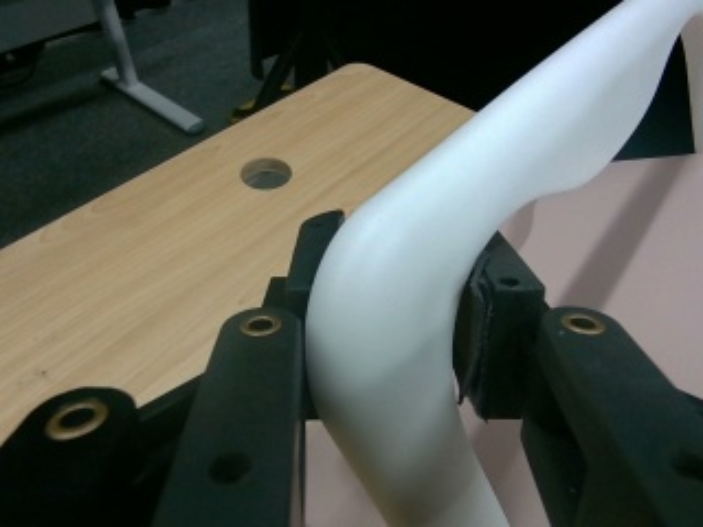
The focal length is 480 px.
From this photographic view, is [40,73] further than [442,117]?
Yes

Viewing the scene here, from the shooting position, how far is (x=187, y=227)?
1.380ft

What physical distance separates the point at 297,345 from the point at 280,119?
1.633 ft

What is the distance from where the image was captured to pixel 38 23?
4.760ft

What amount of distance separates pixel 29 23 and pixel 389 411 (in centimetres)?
182.0

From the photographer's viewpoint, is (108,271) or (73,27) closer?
(108,271)

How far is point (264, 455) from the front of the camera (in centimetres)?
5.4

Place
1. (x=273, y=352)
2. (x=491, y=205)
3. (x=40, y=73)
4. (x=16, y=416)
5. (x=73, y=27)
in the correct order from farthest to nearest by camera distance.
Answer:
(x=40, y=73)
(x=73, y=27)
(x=16, y=416)
(x=491, y=205)
(x=273, y=352)

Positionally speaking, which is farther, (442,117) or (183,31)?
(183,31)

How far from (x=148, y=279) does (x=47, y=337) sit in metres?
0.078

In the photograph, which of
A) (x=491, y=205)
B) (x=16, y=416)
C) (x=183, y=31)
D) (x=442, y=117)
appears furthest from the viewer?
(x=183, y=31)

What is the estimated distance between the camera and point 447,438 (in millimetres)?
92

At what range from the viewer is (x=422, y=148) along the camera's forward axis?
1.691 ft

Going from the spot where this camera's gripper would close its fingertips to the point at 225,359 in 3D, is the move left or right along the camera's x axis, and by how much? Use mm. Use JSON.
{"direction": "left", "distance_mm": 25}

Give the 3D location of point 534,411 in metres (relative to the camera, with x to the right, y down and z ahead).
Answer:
(0.032, 0.025, 0.081)

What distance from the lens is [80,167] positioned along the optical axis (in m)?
1.456

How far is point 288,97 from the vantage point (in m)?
0.565

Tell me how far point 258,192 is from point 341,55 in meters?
1.145

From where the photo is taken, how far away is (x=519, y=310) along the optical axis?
81 millimetres

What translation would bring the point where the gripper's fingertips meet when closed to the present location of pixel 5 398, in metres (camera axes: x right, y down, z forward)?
(-0.231, 0.092, 0.203)

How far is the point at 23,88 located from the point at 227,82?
0.711m

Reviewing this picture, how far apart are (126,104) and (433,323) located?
1883 millimetres

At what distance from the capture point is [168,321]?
35.6 centimetres

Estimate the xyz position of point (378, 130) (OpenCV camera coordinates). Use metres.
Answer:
(0.031, -0.148, 0.531)

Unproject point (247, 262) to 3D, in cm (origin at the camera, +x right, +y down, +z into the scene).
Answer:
(-8.6, -0.1, 39.7)

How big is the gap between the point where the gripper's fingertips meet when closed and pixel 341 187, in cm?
36.5

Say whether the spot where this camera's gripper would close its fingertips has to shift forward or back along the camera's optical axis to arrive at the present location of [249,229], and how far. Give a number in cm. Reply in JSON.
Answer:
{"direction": "forward", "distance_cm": 31.4}
